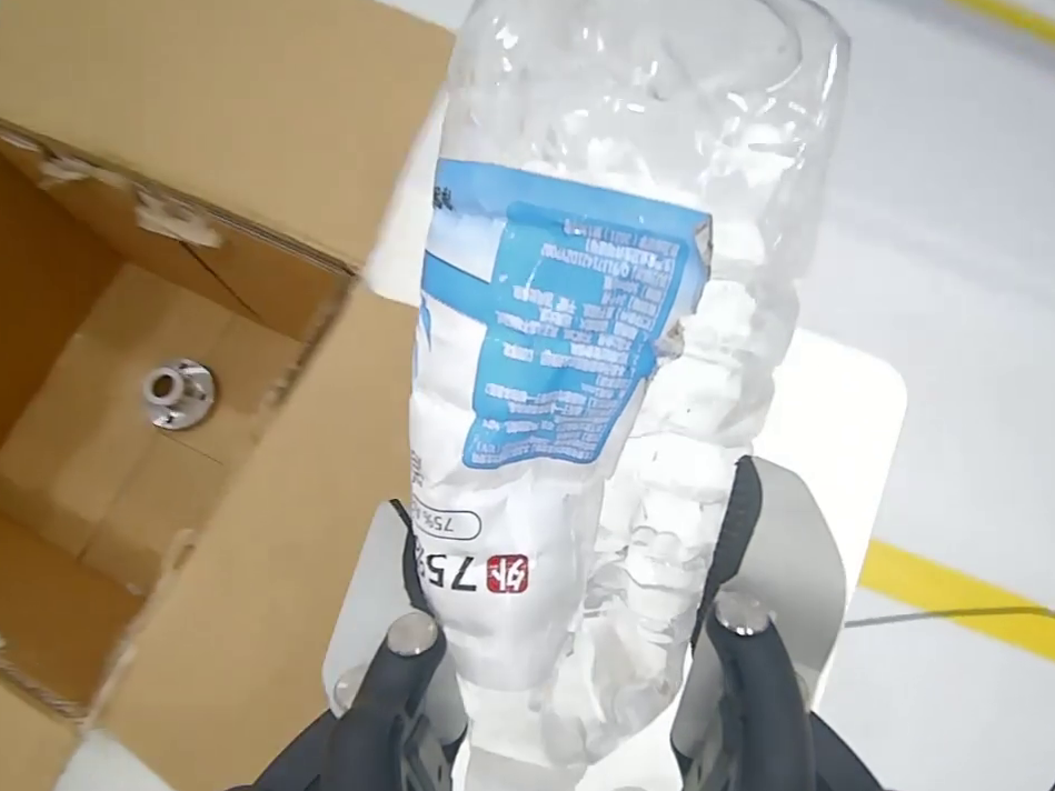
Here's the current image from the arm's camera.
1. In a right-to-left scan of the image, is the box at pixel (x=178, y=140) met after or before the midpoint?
after
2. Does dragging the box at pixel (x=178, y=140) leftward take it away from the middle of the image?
yes
